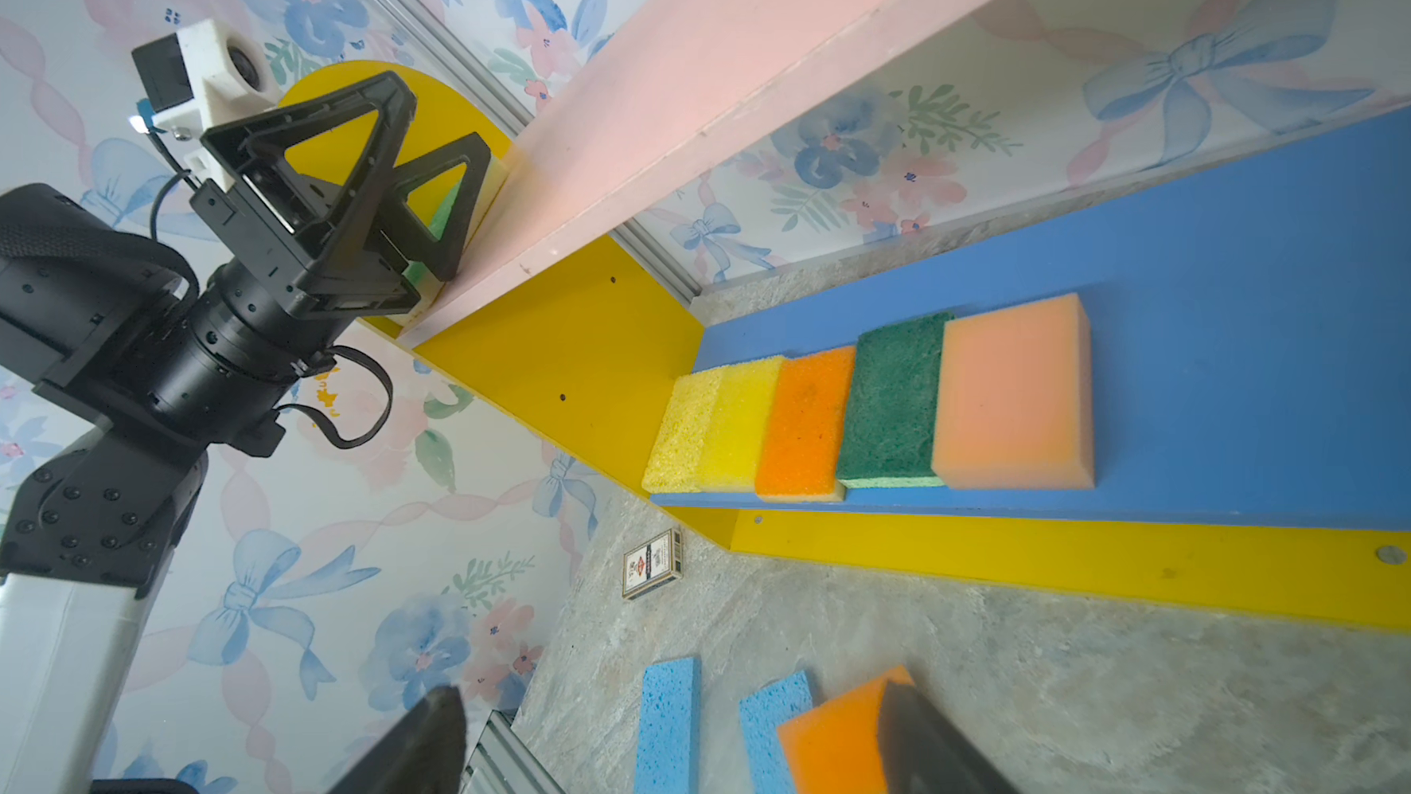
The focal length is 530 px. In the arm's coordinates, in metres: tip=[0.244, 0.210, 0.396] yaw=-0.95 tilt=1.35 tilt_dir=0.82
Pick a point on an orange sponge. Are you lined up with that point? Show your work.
Orange sponge: at (830, 741)
Spot straight below the gripper: below the picture
Error right in the picture ~ -0.145 m
Error up in the picture ~ 0.098 m
Picture right, in the arm's axes = (cos(yaw), sin(yaw)) = (cos(-0.95), sin(-0.95)) = (0.582, -0.813)
Picture up, in the arm's axes = (-sin(yaw), cos(yaw)) = (0.813, 0.582)
Move = error right * picture right + error up * picture up = -0.145 * (0.582, -0.813) + 0.098 * (0.813, 0.582) = (-0.005, 0.175) m
Goal = tip + move = (0.244, 0.210) + (-0.005, 0.175) = (0.239, 0.385) m
Distance to move = sqrt((-0.005)**2 + 0.175**2) = 0.175 m
Lined up (within 0.02 m)? 0.175 >= 0.02, so no
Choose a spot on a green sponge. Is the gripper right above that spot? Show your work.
Green sponge: at (894, 393)
Spot straight below the gripper: below the picture
Error right in the picture ~ 0.021 m
Error up in the picture ~ 0.234 m
Picture right, in the arm's axes = (cos(yaw), sin(yaw)) = (cos(-0.95), sin(-0.95)) = (0.582, -0.813)
Picture up, in the arm's axes = (-sin(yaw), cos(yaw)) = (0.813, 0.582)
Move = error right * picture right + error up * picture up = 0.021 * (0.582, -0.813) + 0.234 * (0.813, 0.582) = (0.202, 0.119) m
Goal = tip + move = (0.244, 0.210) + (0.202, 0.119) = (0.446, 0.329) m
Distance to move = sqrt(0.202**2 + 0.119**2) = 0.234 m
Lined up (within 0.02 m)? 0.234 >= 0.02, so no
